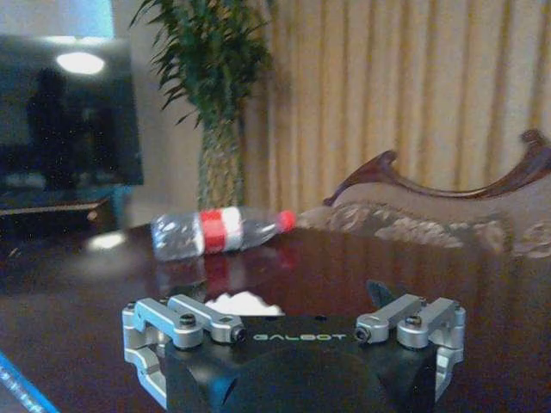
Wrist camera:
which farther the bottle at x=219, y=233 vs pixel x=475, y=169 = pixel x=475, y=169
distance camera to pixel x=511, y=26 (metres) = 1.69
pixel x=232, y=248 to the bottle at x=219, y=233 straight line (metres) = 0.03
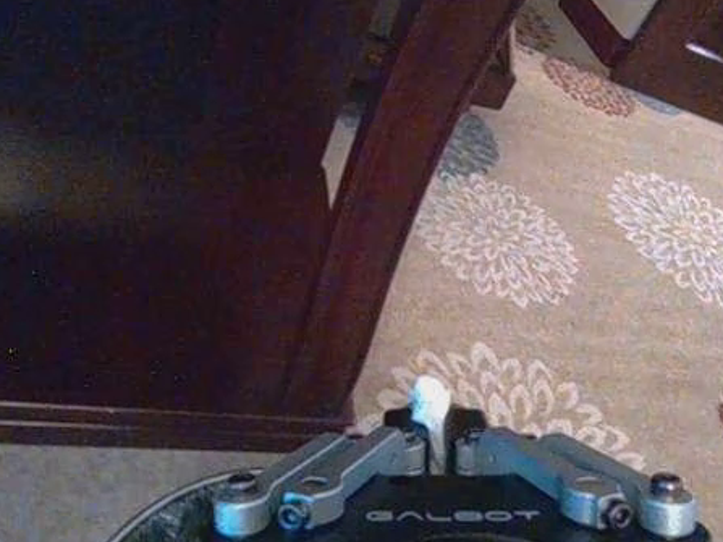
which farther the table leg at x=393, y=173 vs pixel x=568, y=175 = pixel x=568, y=175
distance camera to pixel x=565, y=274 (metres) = 1.12
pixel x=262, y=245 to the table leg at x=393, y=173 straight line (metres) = 0.34
